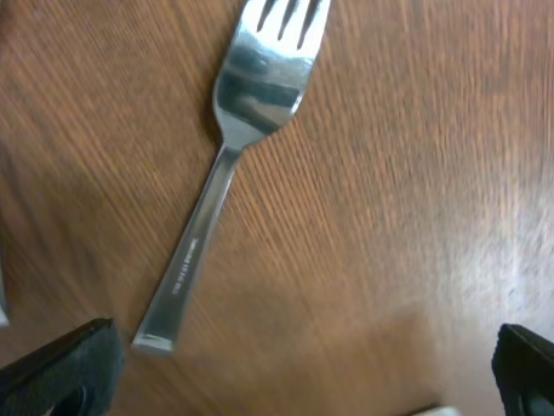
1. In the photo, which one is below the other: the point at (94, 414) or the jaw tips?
the point at (94, 414)
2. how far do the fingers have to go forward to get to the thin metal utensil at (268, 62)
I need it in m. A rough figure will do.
0.06
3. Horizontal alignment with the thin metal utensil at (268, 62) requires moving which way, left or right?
left
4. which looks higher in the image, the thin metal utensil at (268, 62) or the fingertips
the thin metal utensil at (268, 62)
